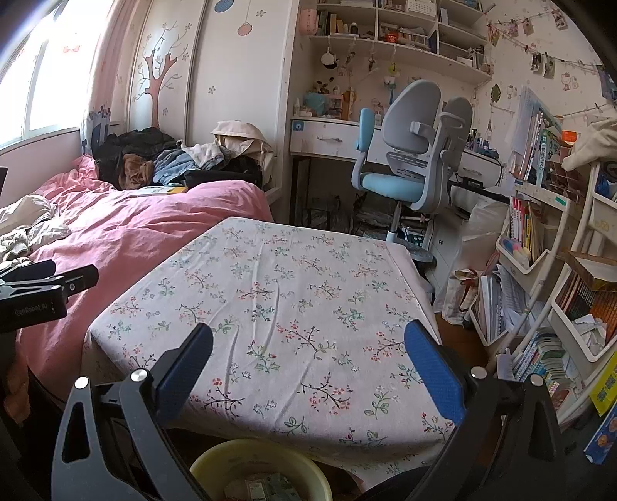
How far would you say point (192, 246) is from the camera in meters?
0.461

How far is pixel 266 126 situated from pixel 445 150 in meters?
0.868

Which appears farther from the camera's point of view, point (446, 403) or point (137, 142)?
point (137, 142)

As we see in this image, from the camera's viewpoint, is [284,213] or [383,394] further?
[284,213]

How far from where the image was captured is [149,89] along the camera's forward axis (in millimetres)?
1004

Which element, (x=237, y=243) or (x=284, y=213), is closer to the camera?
(x=237, y=243)

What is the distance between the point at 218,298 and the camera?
0.333 metres

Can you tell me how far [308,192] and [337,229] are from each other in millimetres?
433

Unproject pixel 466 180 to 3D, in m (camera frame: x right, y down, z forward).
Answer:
(0.830, -0.410, 0.998)

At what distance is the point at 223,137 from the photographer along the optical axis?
103.9 centimetres

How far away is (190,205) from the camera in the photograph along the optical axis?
56.9cm

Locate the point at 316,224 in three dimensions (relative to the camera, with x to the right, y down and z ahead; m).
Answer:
(0.047, -0.215, 1.475)

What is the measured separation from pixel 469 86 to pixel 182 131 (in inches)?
79.01

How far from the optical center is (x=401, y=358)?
9.97 inches

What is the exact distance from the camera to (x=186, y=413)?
196mm

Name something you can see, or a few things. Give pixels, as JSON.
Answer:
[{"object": "yellow bin", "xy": [262, 474]}]

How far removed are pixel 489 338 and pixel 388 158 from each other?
30.00 inches

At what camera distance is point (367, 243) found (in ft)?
1.818
